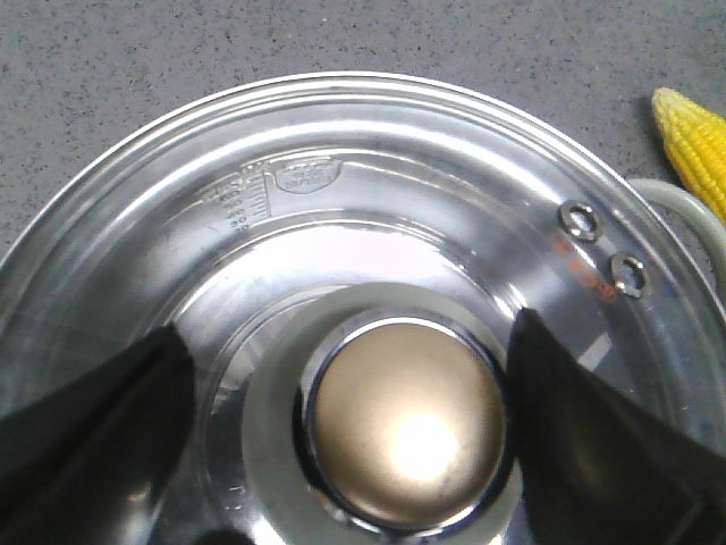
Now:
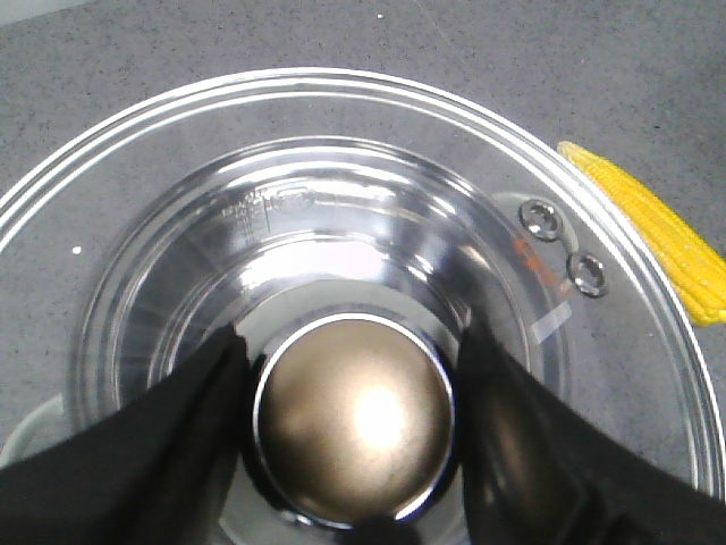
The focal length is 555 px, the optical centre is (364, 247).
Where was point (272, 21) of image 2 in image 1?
out of view
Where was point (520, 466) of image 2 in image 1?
on the gripper
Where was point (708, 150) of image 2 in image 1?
out of view
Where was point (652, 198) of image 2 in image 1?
out of view
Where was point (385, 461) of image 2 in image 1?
moved
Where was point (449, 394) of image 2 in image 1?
moved
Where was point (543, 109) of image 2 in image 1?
[629, 38]
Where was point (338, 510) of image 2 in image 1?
moved
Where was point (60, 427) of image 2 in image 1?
out of view
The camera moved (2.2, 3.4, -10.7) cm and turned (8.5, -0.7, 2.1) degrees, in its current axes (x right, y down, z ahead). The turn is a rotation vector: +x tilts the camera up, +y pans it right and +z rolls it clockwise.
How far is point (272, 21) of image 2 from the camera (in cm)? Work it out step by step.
In image 1: out of view, so can't triangulate
Depth ≈ 55.0 cm
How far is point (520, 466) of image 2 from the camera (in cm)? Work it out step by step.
In image 1: it moves with the camera, so can't triangulate
Depth ≈ 8.8 cm
